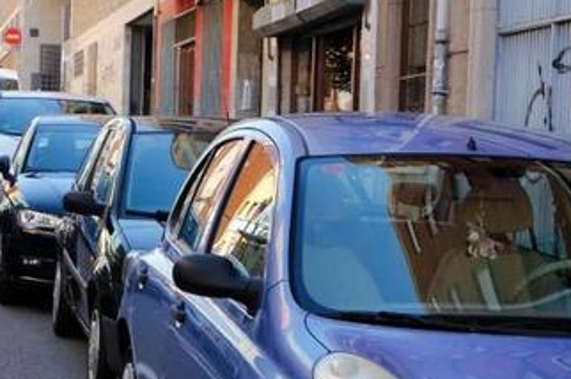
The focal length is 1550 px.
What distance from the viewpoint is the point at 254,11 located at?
23674mm

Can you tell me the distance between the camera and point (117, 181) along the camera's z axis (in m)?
9.29

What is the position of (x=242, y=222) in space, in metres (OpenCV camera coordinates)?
(-0.15, 0.12, 5.54)

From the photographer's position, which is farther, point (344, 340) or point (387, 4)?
point (387, 4)

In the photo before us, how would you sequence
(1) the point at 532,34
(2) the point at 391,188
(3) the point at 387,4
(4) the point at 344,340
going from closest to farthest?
1. (4) the point at 344,340
2. (2) the point at 391,188
3. (1) the point at 532,34
4. (3) the point at 387,4

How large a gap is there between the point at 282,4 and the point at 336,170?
14752 mm

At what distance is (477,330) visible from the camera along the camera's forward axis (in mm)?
4538

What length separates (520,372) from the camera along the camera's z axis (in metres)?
4.18

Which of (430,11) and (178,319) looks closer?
(178,319)

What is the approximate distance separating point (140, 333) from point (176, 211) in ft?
1.96

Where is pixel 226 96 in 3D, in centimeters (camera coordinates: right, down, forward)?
(-94, -146, 2447)

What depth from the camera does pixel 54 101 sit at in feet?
61.5

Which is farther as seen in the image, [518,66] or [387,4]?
[387,4]

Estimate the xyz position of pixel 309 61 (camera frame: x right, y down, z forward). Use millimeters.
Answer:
(313, -1705, 20781)

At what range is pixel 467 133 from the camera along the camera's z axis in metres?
5.70

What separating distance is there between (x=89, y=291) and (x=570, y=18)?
17.6ft

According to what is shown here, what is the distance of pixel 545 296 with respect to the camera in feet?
16.1

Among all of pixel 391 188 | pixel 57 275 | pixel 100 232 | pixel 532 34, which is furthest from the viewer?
pixel 532 34

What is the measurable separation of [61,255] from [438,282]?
240 inches

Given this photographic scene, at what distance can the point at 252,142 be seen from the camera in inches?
232

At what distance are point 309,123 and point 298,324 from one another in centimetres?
147

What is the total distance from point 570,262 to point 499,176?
16.9 inches

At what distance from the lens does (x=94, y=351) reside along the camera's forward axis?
847 centimetres
